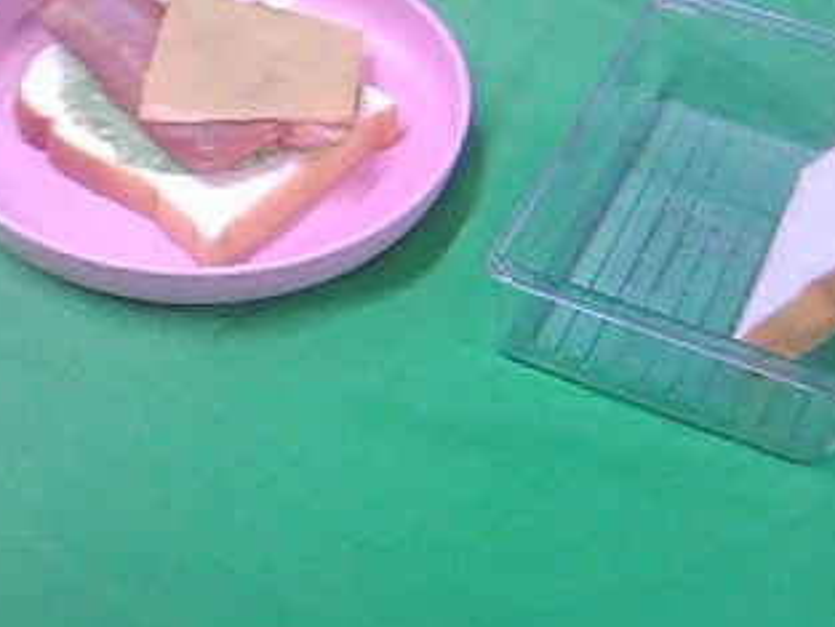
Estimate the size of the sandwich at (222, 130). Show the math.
Actual size ~ 13.3 cm
Opposite edges: (21, 76), (356, 166)
Size in the image = sqrt((356 - 21)**2 + (166 - 76)**2) = 347 px
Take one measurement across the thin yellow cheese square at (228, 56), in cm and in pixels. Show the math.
Actual size ~ 8.1 cm
Opposite edges: (153, 56), (361, 56)
Size in the image = 361 - 153 = 208 px
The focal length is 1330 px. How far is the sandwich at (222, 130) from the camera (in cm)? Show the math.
Depth = focal length * actual size / size in the image = 1330 * 13.3 / 347 = 51.0 cm
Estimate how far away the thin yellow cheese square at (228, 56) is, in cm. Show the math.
Depth = focal length * actual size / size in the image = 1330 * 8.1 / 208 = 51.8 cm
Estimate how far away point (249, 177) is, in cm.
49.3
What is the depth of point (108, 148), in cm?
49.7
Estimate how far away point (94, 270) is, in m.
0.460
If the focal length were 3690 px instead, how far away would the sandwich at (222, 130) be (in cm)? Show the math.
Depth = focal length * actual size / size in the image = 3690 * 13.3 / 347 = 141.4 cm
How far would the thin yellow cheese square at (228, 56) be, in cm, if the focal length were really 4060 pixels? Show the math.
Depth = focal length * actual size / size in the image = 4060 * 8.1 / 208 = 158.1 cm
